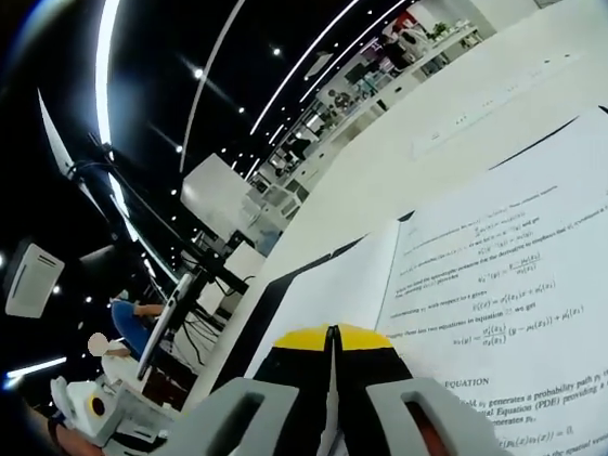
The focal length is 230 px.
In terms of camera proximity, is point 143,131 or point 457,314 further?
point 143,131

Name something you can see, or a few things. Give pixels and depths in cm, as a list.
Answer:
- blank page [343, 276]: 19.8 cm
- printed page [516, 287]: 5.9 cm

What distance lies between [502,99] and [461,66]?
39.6cm

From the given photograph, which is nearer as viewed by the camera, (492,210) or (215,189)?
(492,210)

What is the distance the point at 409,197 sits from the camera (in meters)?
0.204

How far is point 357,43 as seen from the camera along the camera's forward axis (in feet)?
15.254

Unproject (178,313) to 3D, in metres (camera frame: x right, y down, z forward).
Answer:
(-0.263, 0.174, 0.399)

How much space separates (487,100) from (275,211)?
339.6cm

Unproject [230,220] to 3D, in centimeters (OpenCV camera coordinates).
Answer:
(-140.6, -14.2, 421.3)

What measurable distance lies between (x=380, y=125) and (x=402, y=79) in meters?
1.565

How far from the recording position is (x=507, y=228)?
0.261 feet

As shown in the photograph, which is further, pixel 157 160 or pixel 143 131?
pixel 157 160

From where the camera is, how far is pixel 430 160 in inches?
8.48

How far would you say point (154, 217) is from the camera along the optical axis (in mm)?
520

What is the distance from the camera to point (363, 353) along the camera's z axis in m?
0.076

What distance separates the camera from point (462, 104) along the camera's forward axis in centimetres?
23.5

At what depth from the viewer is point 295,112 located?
5.426 metres

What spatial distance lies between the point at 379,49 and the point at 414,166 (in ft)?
16.352
